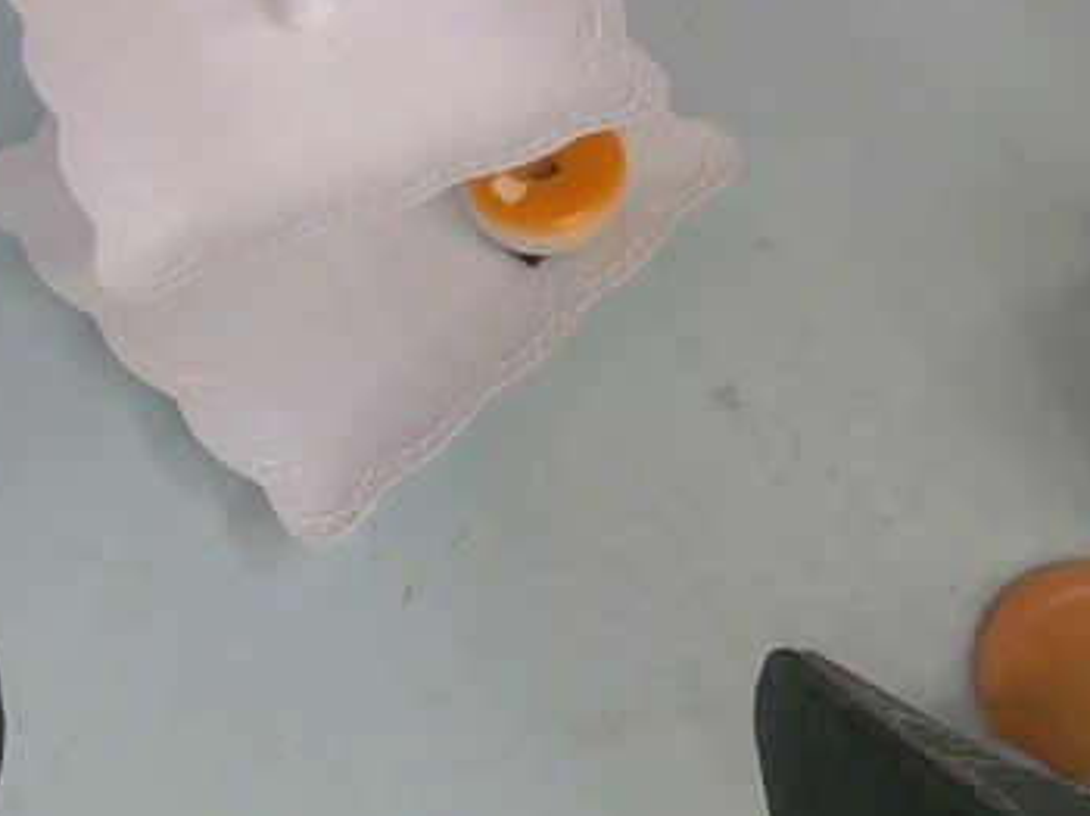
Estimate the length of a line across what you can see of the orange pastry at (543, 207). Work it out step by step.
Actual span ≈ 6.1 cm
Edges: (486, 230), (627, 174)
Span in pixels = √((627 - 486)² + (230 - 174)²) = 152 px
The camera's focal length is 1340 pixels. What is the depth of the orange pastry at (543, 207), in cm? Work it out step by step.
Distance = focal length × actual span / span in pixels = 1340 × 6.1 / 152 = 53.8 cm
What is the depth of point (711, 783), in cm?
49.9
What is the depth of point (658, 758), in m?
0.504
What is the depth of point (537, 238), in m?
0.544
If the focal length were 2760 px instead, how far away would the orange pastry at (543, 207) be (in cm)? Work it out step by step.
Distance = focal length × actual span / span in pixels = 2760 × 6.1 / 152 = 110.8 cm
